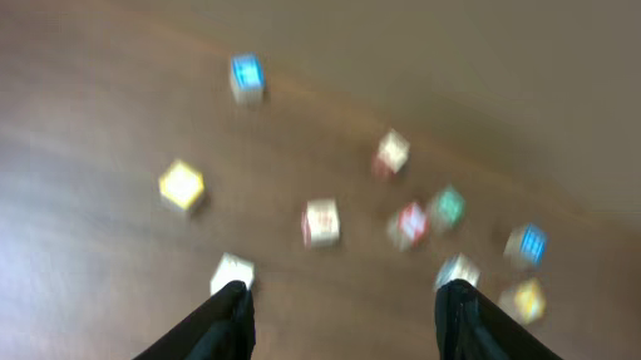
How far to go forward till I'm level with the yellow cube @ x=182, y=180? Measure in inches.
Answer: About 10.6 inches, forward only.
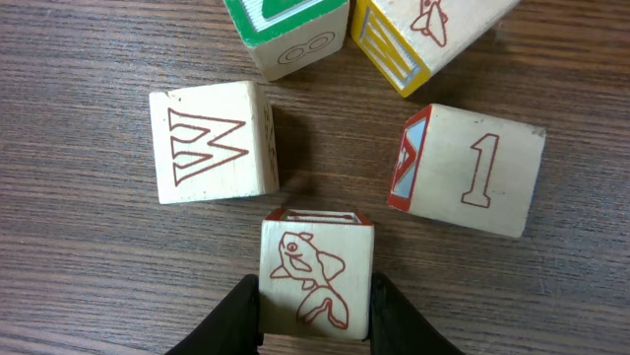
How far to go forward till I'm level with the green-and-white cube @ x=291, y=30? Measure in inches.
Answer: About 0.8 inches, forward only.
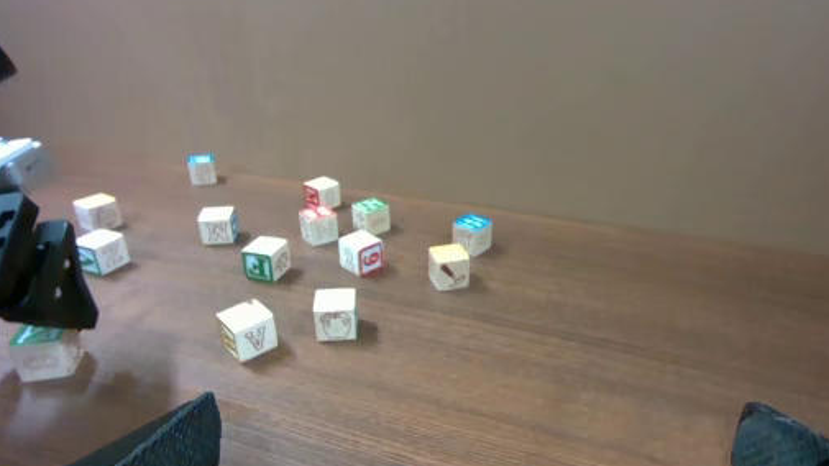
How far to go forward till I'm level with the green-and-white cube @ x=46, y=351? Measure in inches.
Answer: About 8.4 inches, forward only.
